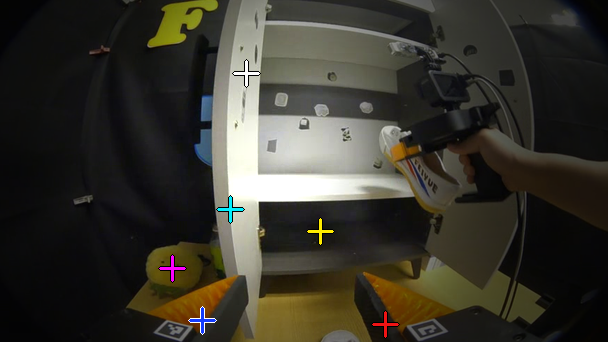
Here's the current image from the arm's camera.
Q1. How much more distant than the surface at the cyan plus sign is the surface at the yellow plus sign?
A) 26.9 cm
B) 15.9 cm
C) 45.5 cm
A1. C

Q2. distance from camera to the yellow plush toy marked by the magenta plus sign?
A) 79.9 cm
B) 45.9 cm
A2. B

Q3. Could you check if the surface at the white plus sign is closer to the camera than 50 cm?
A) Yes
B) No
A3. A

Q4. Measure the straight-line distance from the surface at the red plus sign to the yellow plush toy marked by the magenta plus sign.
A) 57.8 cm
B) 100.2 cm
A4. A

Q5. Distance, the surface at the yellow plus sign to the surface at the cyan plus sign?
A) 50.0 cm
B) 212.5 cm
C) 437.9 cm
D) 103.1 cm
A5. A

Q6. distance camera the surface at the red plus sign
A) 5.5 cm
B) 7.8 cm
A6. B

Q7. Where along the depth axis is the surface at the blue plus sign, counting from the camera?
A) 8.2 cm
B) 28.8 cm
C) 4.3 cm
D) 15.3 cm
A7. A

